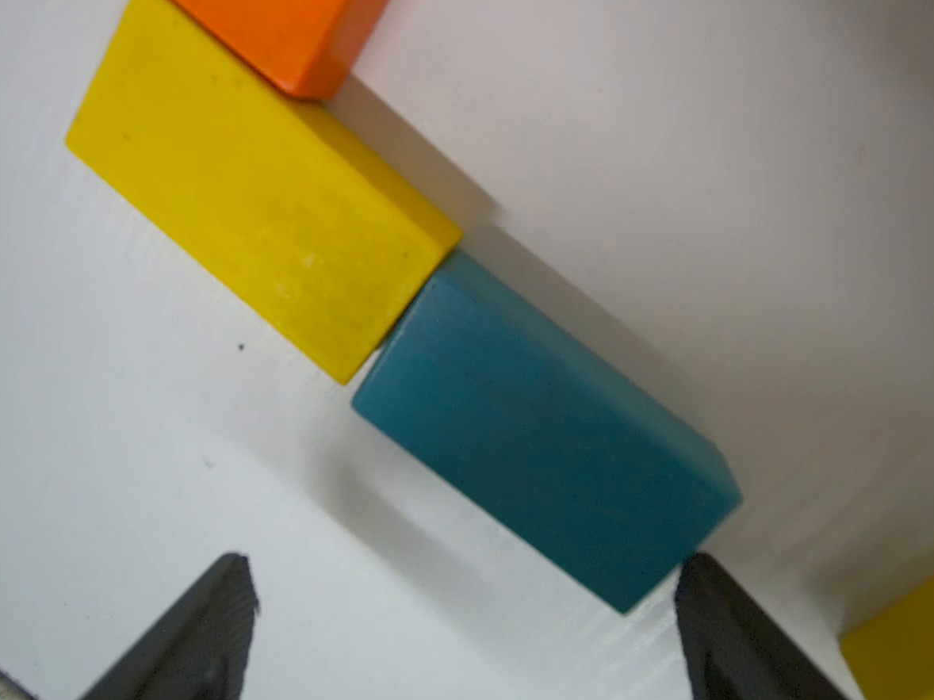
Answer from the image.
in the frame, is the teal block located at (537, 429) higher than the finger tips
yes
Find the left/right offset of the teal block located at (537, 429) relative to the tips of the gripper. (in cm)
right by 1.3 centimetres
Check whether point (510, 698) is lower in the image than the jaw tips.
yes
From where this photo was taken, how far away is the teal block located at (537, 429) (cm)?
8.5 centimetres
